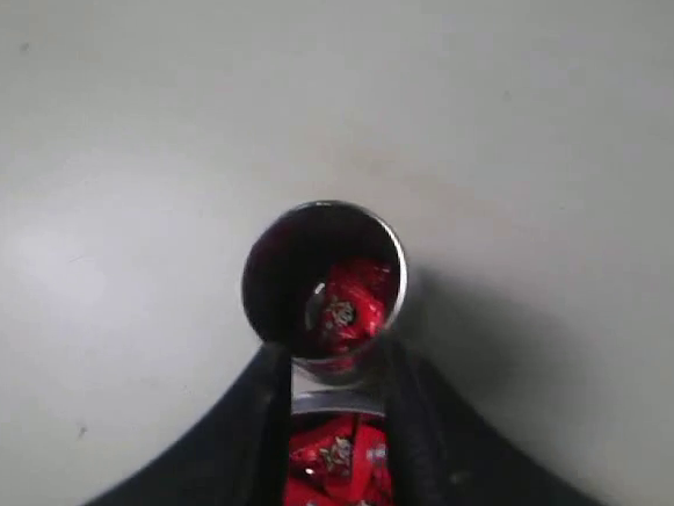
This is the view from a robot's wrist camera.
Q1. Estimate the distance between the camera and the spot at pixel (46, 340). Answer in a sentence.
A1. I'd say 32.5 centimeters.

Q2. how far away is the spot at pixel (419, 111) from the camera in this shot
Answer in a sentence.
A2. I'd say 32.1 centimeters.

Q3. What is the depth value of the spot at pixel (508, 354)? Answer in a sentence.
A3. The spot at pixel (508, 354) sits about 26.9 centimeters away.

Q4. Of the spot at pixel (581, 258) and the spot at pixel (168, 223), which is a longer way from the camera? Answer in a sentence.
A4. The spot at pixel (168, 223) lies farther out.

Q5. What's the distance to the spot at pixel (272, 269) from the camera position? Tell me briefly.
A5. 24.2 centimeters from the camera.

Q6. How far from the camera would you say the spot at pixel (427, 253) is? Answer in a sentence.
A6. Its depth is about 29.4 centimeters.

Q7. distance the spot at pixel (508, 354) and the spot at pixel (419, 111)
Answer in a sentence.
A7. It comes to 14.1 centimeters.

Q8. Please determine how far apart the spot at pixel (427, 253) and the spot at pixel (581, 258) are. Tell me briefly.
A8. ~7.3 centimeters

